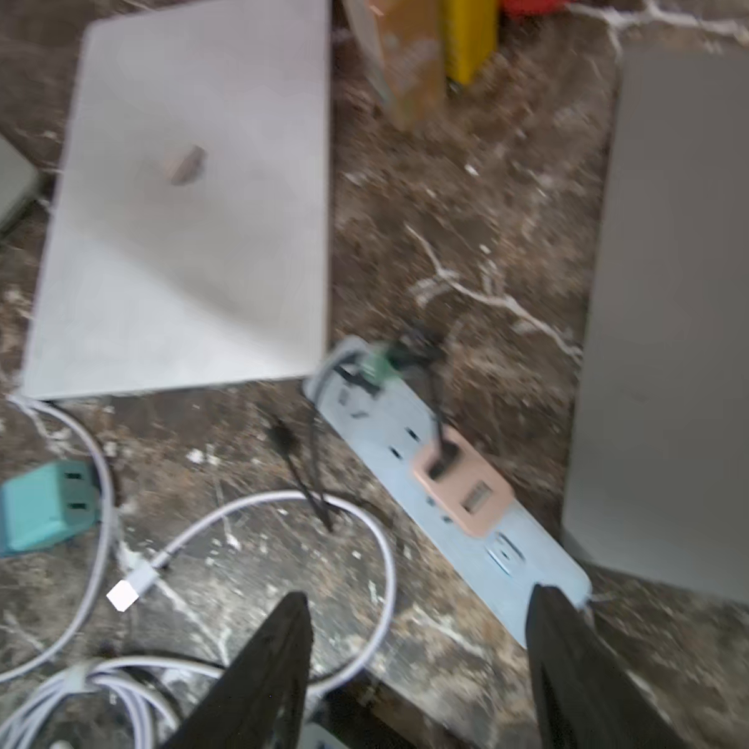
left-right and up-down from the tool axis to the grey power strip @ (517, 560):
Right 4.5 centimetres, down 7.6 centimetres
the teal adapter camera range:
24.4 centimetres
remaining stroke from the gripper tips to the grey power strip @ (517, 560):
7.9 centimetres
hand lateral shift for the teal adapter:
Left 22.2 centimetres
